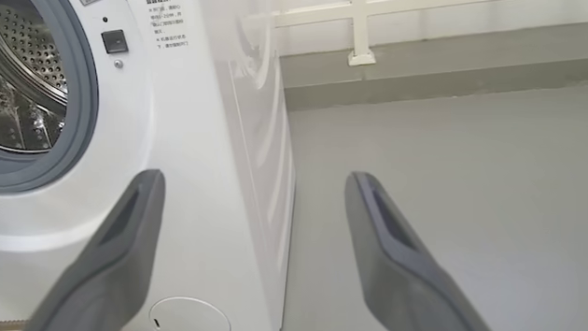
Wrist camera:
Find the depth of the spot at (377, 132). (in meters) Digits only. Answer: 1.164
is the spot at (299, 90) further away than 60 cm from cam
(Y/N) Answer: Y
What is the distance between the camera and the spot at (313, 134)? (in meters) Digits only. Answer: 1.197
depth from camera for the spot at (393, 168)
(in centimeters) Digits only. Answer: 102.4
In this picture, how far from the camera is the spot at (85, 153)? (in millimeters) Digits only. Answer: 499
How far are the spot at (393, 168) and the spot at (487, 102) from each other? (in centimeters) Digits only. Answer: 38.1
